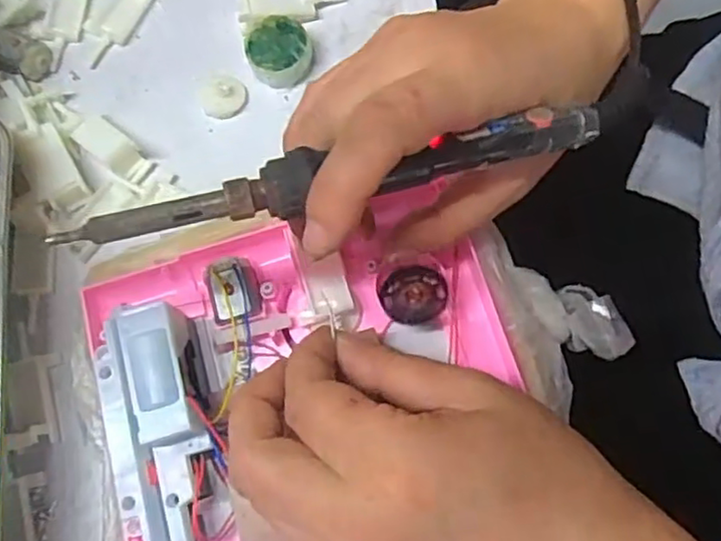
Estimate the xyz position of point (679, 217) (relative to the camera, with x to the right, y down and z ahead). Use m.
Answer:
(0.162, -0.027, 0.337)

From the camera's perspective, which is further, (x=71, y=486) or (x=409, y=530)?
(x=71, y=486)

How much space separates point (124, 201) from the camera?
327 millimetres

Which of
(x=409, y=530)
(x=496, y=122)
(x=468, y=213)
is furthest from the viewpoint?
(x=468, y=213)

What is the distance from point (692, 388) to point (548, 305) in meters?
0.113

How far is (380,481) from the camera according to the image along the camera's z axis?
0.190m

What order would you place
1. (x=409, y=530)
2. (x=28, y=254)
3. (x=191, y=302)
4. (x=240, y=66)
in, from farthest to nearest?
(x=240, y=66) > (x=28, y=254) > (x=191, y=302) > (x=409, y=530)

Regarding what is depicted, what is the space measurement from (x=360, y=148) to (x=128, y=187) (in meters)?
0.179

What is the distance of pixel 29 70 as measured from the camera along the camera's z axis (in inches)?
13.51

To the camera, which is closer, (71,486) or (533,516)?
(533,516)

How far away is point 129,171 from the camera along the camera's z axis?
1.084 feet

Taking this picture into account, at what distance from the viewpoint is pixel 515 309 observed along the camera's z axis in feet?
0.905

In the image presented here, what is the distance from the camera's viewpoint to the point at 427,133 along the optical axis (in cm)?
19.7

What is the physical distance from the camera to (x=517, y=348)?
0.885 feet

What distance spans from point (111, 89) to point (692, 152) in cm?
30.4

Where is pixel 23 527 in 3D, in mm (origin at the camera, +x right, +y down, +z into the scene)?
(-146, 112, 288)

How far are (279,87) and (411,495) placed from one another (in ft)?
0.755

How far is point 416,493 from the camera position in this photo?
0.188 metres

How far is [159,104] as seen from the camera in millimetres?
346

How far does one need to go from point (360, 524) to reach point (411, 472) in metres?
0.022

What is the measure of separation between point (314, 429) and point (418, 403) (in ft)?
0.129

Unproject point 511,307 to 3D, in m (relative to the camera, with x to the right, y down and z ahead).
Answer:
(0.063, 0.015, 0.276)
